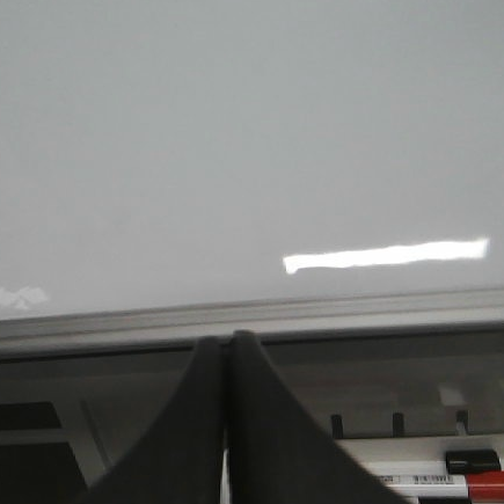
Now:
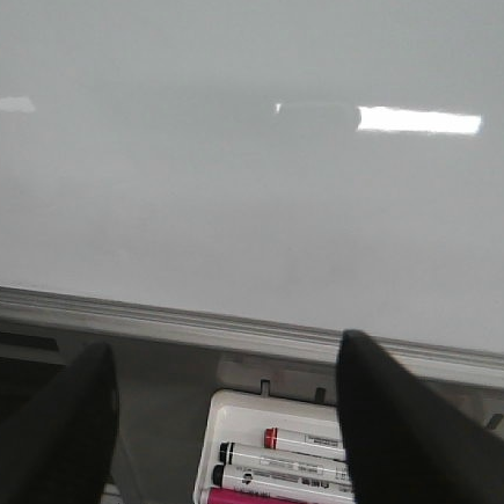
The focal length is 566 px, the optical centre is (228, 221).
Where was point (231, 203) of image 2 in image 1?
[197, 191]
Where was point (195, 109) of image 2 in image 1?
[153, 114]
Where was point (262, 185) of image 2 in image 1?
[222, 168]
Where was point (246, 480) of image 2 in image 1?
out of view
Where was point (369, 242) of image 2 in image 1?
[331, 200]
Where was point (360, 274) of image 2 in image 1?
[330, 232]
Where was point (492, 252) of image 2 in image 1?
[448, 183]
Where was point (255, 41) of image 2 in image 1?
[195, 47]
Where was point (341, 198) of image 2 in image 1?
[296, 164]
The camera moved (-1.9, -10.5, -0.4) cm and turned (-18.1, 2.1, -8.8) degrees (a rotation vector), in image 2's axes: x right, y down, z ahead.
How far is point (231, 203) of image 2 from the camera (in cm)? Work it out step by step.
Same point in image 1: (197, 191)
Lens distortion: small
With the camera's turn undone = (197, 191) rotated by (18.1, -2.1, 8.8) degrees = (193, -4)
Disparity in y = -4 - 203 = -207 px
Pixels from centre = -4 - 221 = -225 px
Depth = (focal length × move down - pixels from centre × move ahead) / disparity = (566 × (-10.5) - (-225) × (-0.4)) / (-207) = (-5943 - 90) / (-207) = -6033 / (-207) = 29.1 cm
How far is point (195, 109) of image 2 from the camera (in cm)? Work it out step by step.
Same point in image 1: (153, 114)
Lens distortion: small
With the camera's turn undone = (153, 114) rotated by (18.1, -2.1, 8.8) degrees = (155, -105)
Disparity in y = -105 - 109 = -214 px
Pixels from centre = -105 - 221 = -326 px
Depth = (focal length × move down - pixels from centre × move ahead) / disparity = (566 × (-10.5) - (-326) × (-0.4)) / (-214) = (-5943 - 130.4) / (-214) = -6073.4 / (-214) = 28.4 cm
